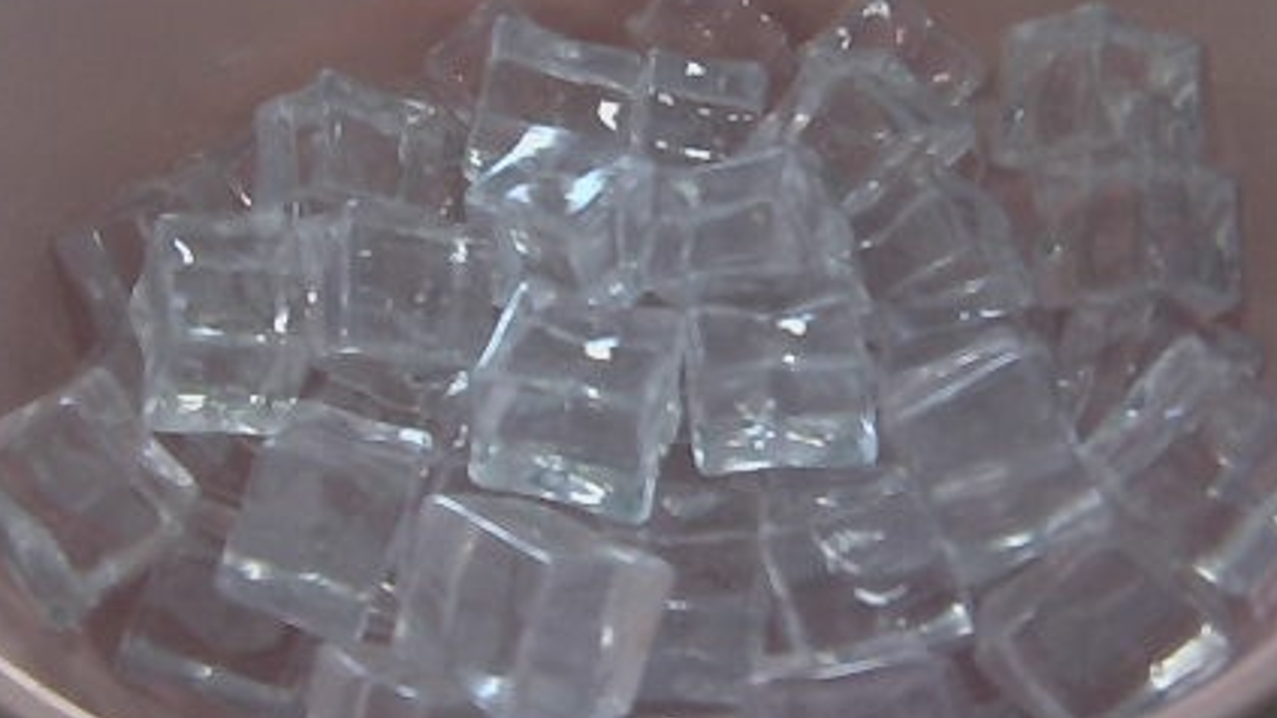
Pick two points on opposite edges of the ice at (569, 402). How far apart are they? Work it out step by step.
True size ≈ 3.0 cm
Opposite edges: (471, 386), (676, 420)
Size in the image = √((676 − 471)² + (420 − 386)²) = 208 px
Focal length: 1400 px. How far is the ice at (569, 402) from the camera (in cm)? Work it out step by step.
Distance = focal length × true size / size in the image = 1400 × 3.0 / 208 = 20.2 cm
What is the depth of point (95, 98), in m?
0.23
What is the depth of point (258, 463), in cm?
18.8
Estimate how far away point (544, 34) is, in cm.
25.2
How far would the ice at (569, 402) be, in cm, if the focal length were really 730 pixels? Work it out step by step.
Distance = focal length × true size / size in the image = 730 × 3.0 / 208 = 10.5 cm
